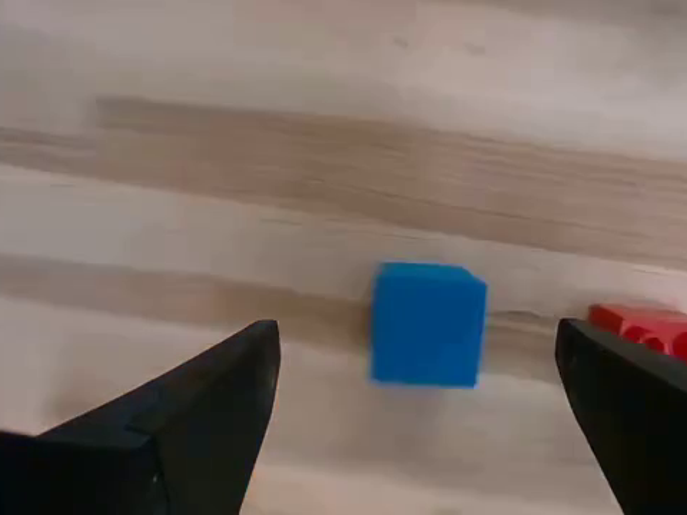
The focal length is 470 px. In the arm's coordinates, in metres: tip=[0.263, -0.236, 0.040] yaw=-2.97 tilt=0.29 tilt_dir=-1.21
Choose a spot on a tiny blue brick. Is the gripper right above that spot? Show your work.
Tiny blue brick: at (430, 295)
Spot straight below the gripper: (423, 322)
Gap right in the image ≈ 0.001 m
Gap up in the image ≈ 0.007 m
Image right, in the arm's axes = (cos(yaw), sin(yaw)) = (cos(-2.97), sin(-2.97)) = (-0.985, -0.171)
Image up, in the arm's axes = (-sin(yaw), cos(yaw)) = (0.171, -0.985)
Move = gap right * image right + gap up * image up = 0.001 * (-0.985, -0.171) + 0.007 * (0.171, -0.985) = (0.000, -0.007) m
Target = tip + move = (0.263, -0.236) + (0.000, -0.007) = (0.263, -0.243) m
Distance to move = sqrt(0.000^2 + (-0.007)^2) = 0.007 m
Lined up (within 0.02 m)? 0.007 < 0.02, so yes
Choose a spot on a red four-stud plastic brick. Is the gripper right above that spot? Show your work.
Red four-stud plastic brick: at (674, 334)
Spot straight below the gripper: (423, 322)
Gap right in the image ≈ 0.074 m
Gap up in the image ≈ -0.006 m
Image right, in the arm's axes = (cos(yaw), sin(yaw)) = (cos(-2.97), sin(-2.97)) = (-0.985, -0.171)
Image up, in the arm's axes = (-sin(yaw), cos(yaw)) = (0.171, -0.985)
Move = gap right * image right + gap up * image up = 0.074 * (-0.985, -0.171) + (-0.006) * (0.171, -0.985) = (-0.074, -0.007) m
Target = tip + move = (0.263, -0.236) + (-0.074, -0.007) = (0.189, -0.243) m
Distance to move = sqrt((-0.074)^2 + (-0.007)^2) = 0.074 m
Lined up (within 0.02 m)? 0.074 >= 0.02, so no
